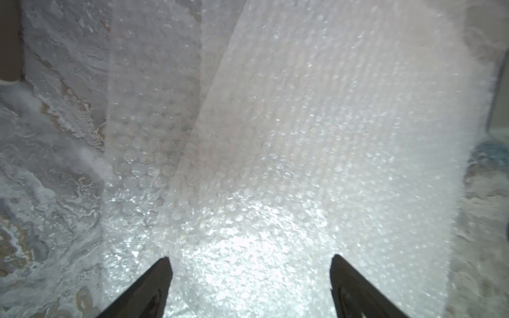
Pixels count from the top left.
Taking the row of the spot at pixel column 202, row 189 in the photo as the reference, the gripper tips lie below it.
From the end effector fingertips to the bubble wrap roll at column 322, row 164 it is 117 mm.
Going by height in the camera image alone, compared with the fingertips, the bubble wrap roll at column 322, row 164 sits higher.
